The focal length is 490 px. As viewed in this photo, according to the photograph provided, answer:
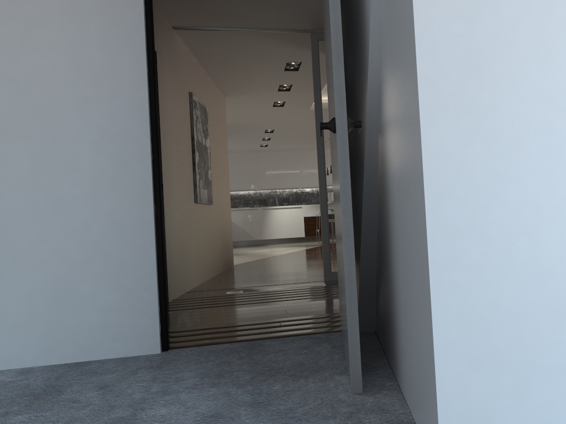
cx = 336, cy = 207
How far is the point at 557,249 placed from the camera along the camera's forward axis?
1.14 metres

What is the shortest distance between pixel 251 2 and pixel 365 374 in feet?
11.1

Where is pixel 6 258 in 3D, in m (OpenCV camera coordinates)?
(-1.54, 0.24, 2.28)

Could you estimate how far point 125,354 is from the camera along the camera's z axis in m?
2.37

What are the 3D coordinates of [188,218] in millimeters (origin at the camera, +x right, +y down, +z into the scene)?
(-1456, 110, 4791)

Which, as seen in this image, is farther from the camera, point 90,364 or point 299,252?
point 299,252

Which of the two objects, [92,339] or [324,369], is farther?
[92,339]

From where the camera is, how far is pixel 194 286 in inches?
191

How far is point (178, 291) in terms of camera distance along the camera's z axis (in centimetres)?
430

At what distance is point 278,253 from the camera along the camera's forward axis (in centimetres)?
917

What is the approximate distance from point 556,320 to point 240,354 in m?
1.57

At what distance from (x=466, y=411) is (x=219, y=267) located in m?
5.31

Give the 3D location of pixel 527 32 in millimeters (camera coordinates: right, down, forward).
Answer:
(452, -414, 1151)

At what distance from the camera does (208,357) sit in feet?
7.48

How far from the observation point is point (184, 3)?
4098 millimetres

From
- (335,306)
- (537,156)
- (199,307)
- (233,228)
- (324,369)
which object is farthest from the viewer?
(233,228)

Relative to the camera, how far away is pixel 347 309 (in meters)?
1.71

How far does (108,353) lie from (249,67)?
429 cm

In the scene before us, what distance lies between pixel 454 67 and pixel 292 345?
170 cm

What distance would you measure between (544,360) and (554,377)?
0.15ft

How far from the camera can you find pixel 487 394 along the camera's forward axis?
113cm

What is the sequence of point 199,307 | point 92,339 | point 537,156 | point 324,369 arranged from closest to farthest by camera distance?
point 537,156 < point 324,369 < point 92,339 < point 199,307

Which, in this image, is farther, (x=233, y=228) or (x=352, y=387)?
(x=233, y=228)
